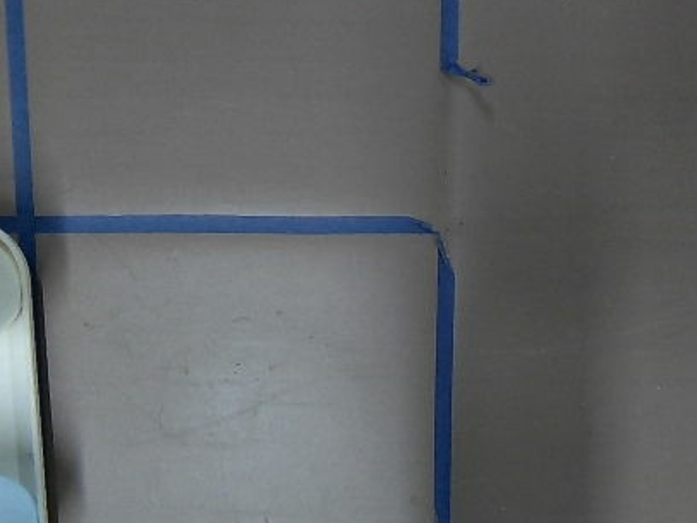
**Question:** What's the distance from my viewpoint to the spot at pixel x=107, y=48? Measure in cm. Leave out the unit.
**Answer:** 46.1

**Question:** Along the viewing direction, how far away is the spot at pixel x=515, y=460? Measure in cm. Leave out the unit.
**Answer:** 45.9

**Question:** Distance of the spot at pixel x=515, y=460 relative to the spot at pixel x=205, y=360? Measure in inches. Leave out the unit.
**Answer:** 7.6

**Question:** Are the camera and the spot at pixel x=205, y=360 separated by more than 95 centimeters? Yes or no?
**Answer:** No.

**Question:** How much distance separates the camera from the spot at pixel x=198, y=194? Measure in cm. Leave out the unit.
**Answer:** 46.3

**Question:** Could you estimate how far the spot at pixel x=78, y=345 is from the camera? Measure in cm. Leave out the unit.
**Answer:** 47.3

